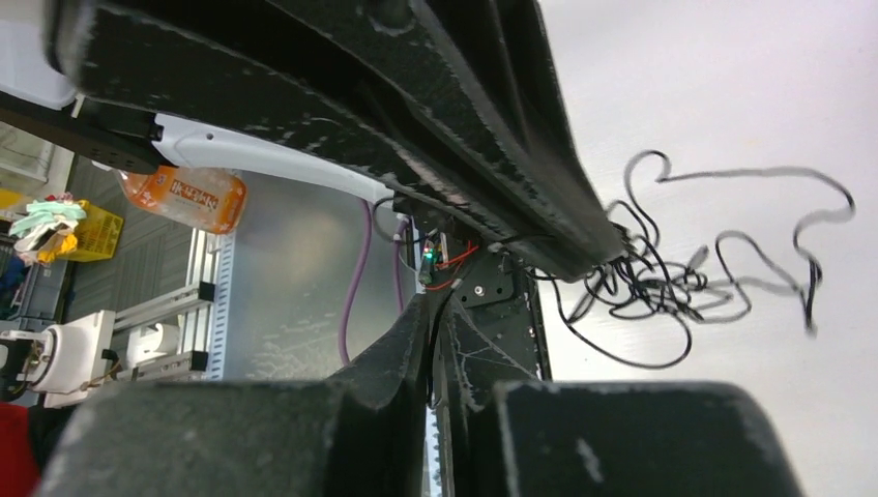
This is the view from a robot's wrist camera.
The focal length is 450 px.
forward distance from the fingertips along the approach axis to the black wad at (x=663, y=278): 14.3 cm
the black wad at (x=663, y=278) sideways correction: right: 19.7 cm
